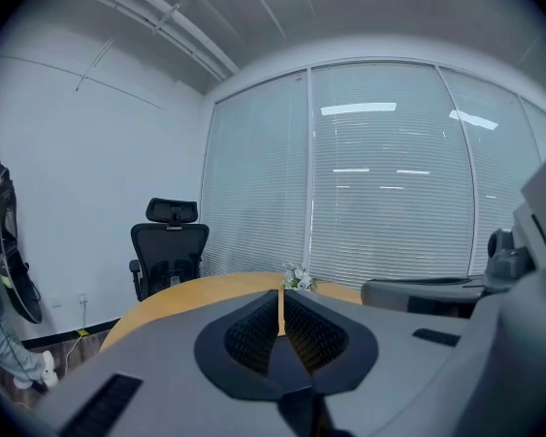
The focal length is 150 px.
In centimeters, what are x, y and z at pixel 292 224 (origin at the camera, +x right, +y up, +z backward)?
(12.8, -3.8, -95.4)

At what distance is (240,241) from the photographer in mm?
1159

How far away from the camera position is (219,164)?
128.5 cm

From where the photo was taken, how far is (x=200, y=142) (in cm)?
139.6

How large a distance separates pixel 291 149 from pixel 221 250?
3.332 ft

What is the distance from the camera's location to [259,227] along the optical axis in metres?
1.078

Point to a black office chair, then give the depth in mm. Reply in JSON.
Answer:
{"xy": [170, 242], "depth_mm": 840}

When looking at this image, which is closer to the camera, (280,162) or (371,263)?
(371,263)

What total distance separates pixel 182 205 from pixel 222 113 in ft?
3.721

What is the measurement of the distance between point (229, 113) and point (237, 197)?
89.6 centimetres

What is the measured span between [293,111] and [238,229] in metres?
1.021

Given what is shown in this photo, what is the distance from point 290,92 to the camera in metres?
0.977

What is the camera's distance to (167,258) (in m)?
0.867

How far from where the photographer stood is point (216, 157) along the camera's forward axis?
51.51 inches

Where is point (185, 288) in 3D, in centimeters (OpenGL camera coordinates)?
(-39.5, -31.2, -56.9)

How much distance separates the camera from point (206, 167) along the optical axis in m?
1.372

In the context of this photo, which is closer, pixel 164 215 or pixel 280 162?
pixel 164 215

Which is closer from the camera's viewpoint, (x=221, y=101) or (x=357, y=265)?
(x=357, y=265)
